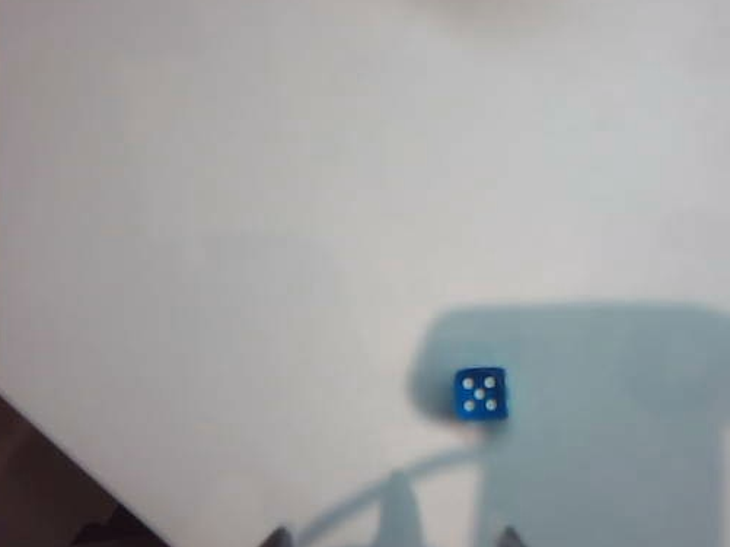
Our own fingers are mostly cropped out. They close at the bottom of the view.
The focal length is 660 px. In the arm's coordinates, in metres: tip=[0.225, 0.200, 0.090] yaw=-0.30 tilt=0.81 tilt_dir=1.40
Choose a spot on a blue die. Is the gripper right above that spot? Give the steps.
Blue die: at (481, 398)
Spot straight below the gripper: (455, 493)
Gap right in the picture ≈ 0.007 m
Gap up in the picture ≈ 0.021 m
Picture right, in the arm's axes = (cos(yaw), sin(yaw)) = (cos(-0.30), sin(-0.30)) = (0.955, -0.296)
Picture up, in the arm's axes = (-sin(yaw), cos(yaw)) = (0.296, 0.955)
Move = gap right * picture right + gap up * picture up = 0.007 * (0.955, -0.296) + 0.021 * (0.296, 0.955) = (0.013, 0.018) m
New position = tip + move = (0.225, 0.200) + (0.013, 0.018) = (0.238, 0.218) m
Distance to move = sqrt(0.013^2 + 0.018^2) = 0.022 m
Lined up (within 0.02 m)? 0.022 >= 0.02, so no
